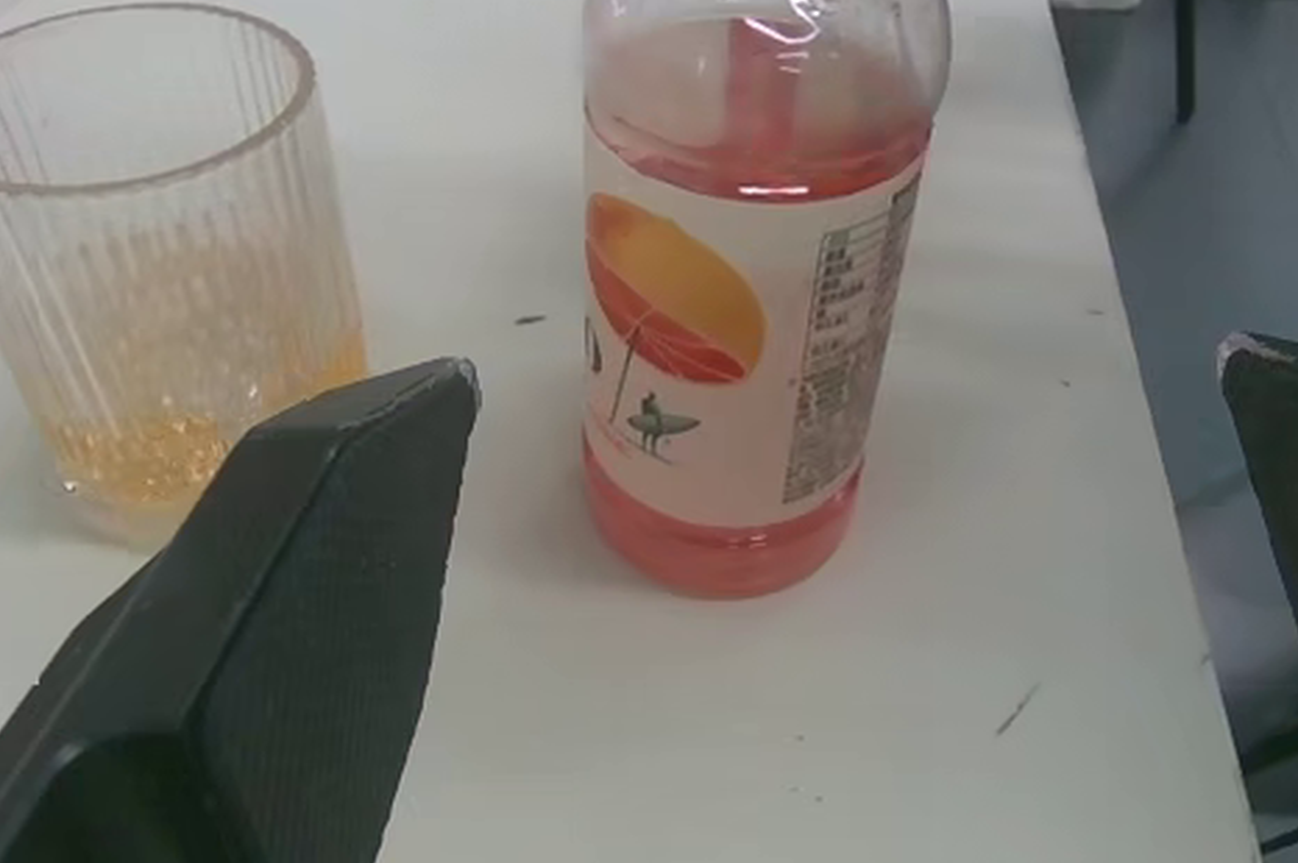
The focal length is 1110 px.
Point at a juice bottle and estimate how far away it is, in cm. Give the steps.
Pixel: (767, 20)
Endpoints: (586, 99), (934, 108)
Span in the image = √((934 - 586)² + (108 - 99)²) = 348 px
True span ≈ 5.7 cm
Depth = focal length · true span / span in the image = 1110 · 5.7 / 348 = 18.2 cm
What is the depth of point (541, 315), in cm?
29.5
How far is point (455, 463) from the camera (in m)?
0.09
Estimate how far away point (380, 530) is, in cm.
7.7
